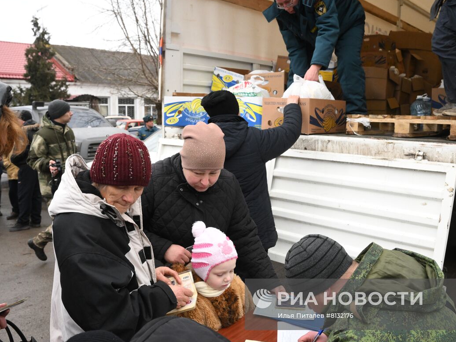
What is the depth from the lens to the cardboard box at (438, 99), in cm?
473.8
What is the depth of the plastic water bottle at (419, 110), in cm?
453.1
